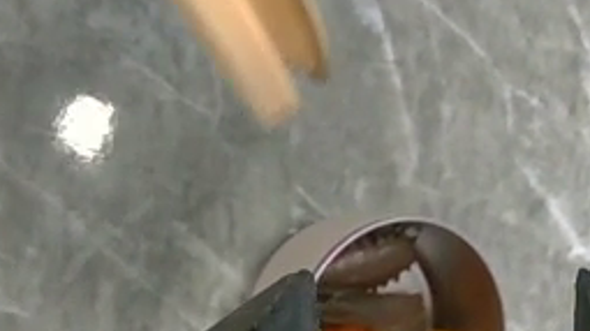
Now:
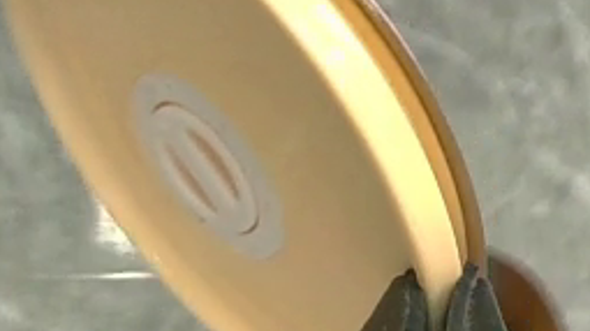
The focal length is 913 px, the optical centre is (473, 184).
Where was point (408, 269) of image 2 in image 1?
moved
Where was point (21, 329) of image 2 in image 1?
out of view
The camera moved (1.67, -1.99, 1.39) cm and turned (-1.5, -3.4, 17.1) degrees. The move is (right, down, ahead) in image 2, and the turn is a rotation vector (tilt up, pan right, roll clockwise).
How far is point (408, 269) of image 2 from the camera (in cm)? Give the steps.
Match in image 1: it moved, so can't triangulate
Depth ≈ 14.3 cm
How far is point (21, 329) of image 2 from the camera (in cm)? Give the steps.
Match in image 1: out of view, so can't triangulate
Depth ≈ 37.6 cm
